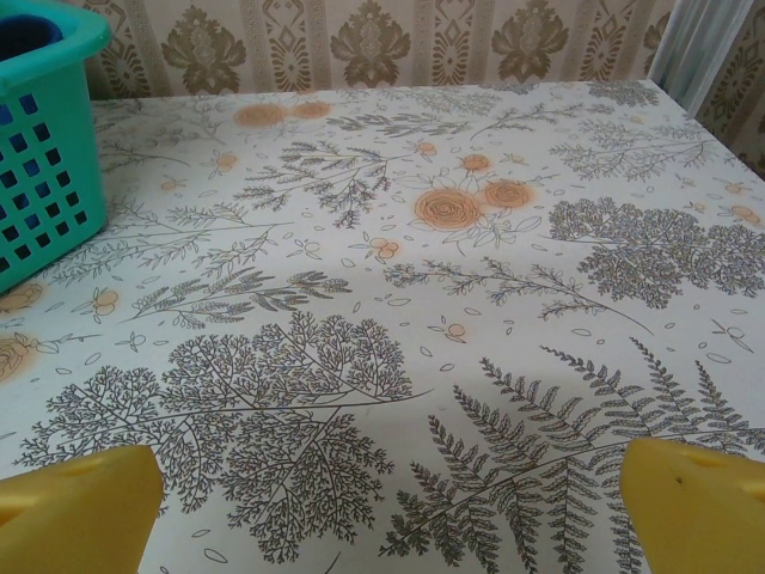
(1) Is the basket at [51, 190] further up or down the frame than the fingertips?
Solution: up
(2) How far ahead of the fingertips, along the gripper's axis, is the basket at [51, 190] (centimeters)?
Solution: 15.4 cm
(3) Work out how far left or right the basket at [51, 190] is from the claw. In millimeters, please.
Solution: 162 mm to the left
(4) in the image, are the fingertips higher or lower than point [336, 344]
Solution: lower
